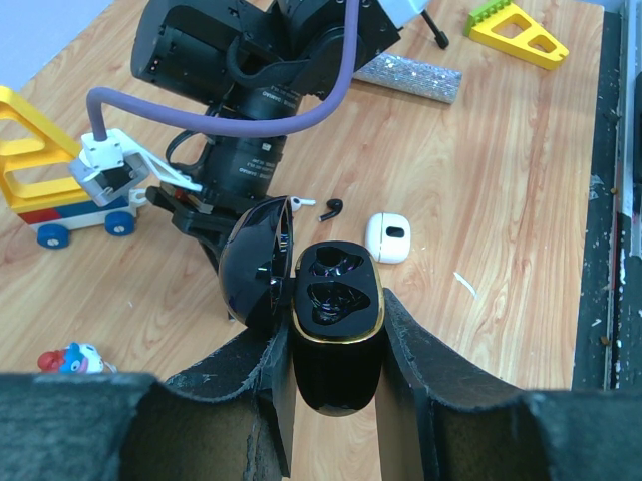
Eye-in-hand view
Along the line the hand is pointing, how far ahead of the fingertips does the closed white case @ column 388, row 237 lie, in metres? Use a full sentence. In the gripper's forward direction, the gap from the tips to the closed white case @ column 388, row 237 measures 0.194 metres.
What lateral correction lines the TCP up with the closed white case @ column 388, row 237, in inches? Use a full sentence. The lateral shift required before the jaws line up with the closed white case @ column 388, row 237 is 1.8 inches right.
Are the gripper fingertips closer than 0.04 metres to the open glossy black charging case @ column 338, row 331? No
